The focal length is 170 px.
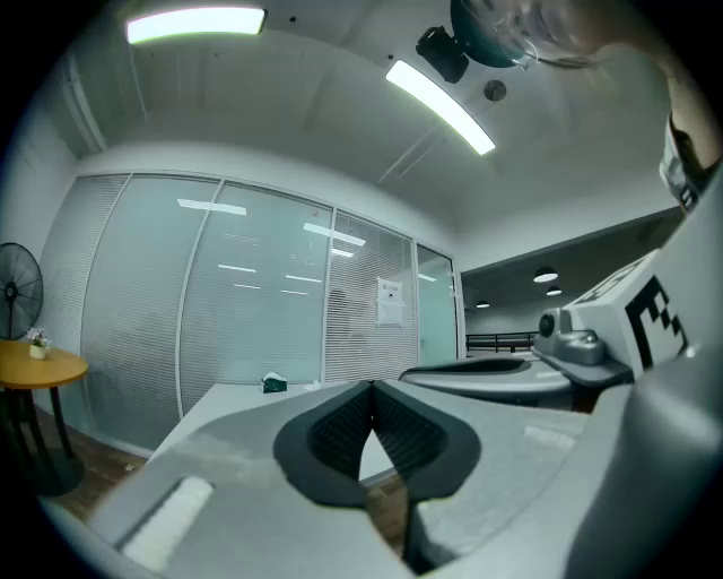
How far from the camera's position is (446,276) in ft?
7.472

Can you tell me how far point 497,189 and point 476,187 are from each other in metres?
0.394

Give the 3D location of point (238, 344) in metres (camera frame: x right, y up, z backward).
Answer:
(-0.864, -0.362, -1.004)

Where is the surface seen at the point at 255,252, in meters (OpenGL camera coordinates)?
(-0.822, 0.302, -1.161)

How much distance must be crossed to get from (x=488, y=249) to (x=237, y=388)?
9.856 feet

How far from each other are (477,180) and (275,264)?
307.7 cm

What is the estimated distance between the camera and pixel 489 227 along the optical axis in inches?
77.97

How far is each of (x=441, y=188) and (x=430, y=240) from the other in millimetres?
1023

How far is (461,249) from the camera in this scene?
2.394m

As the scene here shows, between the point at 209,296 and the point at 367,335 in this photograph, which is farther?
the point at 367,335

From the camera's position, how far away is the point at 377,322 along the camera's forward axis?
1.568 meters

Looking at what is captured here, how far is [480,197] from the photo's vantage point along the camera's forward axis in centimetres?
209.9

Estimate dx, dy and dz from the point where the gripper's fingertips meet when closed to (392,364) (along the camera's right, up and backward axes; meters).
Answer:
(0.272, -0.648, -1.453)

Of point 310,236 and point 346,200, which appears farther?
point 346,200

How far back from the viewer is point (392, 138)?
1.672 metres

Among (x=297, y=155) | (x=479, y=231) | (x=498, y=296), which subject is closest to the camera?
(x=297, y=155)

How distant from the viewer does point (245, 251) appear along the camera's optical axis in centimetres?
112.3

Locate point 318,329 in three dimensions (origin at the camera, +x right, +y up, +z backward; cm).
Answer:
(-35.9, -29.6, -130.3)

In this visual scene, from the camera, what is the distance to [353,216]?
1.650 m

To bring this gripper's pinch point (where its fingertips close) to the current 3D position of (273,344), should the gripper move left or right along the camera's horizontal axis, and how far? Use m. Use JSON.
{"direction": "left", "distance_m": 0.656}

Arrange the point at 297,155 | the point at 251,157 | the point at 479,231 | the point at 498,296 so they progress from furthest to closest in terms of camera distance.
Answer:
the point at 498,296, the point at 479,231, the point at 297,155, the point at 251,157

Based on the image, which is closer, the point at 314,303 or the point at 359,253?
the point at 314,303

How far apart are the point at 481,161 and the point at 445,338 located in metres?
2.536

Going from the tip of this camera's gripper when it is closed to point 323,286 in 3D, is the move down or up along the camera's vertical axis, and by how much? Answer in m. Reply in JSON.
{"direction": "up", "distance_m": 0.099}

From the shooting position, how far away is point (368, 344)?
58.42 inches

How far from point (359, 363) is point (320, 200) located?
1.532m

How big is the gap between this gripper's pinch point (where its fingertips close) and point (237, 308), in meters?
1.293
